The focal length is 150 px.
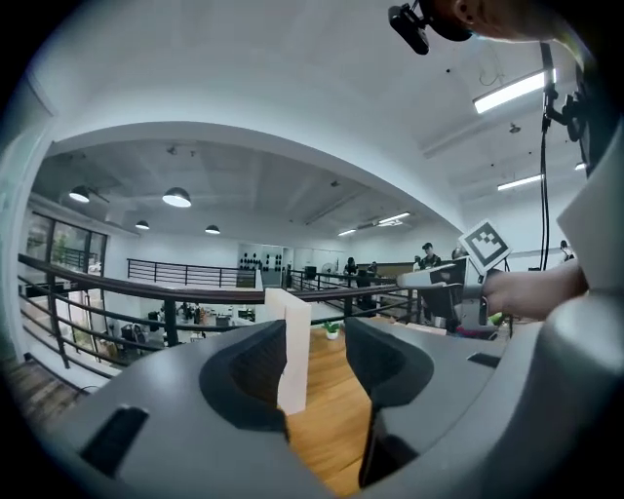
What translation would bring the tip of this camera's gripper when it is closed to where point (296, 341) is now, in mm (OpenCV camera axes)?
(-47, 164, 197)

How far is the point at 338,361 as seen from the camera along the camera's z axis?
0.547 meters

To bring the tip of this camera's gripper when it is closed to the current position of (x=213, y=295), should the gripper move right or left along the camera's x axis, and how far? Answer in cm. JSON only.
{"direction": "left", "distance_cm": 61.7}

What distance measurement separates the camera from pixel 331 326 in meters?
0.765

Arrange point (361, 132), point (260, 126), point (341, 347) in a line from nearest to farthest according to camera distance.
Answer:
1. point (341, 347)
2. point (260, 126)
3. point (361, 132)

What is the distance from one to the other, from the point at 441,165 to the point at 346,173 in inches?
117.67

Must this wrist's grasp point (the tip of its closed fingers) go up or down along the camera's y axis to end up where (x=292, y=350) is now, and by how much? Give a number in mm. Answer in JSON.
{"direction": "down", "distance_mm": 183}

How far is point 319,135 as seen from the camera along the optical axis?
117.0cm

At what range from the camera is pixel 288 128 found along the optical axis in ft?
3.393

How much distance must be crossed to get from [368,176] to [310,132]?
2.486ft

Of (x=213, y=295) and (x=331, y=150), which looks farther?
(x=331, y=150)

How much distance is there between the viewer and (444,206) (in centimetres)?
243.4

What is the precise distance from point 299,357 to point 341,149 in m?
1.580

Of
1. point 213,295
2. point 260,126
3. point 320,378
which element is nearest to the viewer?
point 320,378

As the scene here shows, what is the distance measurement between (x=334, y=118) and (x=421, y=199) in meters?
1.672

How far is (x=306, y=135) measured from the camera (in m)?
1.104

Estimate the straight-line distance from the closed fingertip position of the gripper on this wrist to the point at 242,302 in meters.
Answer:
0.909

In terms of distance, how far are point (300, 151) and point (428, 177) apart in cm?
261.9

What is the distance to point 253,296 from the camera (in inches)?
34.43

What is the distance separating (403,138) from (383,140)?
839mm

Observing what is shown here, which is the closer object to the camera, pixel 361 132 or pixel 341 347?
pixel 341 347

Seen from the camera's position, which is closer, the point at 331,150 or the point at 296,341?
the point at 296,341

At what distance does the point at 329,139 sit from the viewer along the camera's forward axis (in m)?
1.216

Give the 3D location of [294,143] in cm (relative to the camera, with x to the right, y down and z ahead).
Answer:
(-15.5, -86.0, 106.3)

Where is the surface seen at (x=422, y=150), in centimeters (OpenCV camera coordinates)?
(219.7, -197.2, 225.3)

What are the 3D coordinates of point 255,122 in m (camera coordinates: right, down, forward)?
(-0.458, -0.998, 0.915)

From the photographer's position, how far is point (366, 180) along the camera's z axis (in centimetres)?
154.6
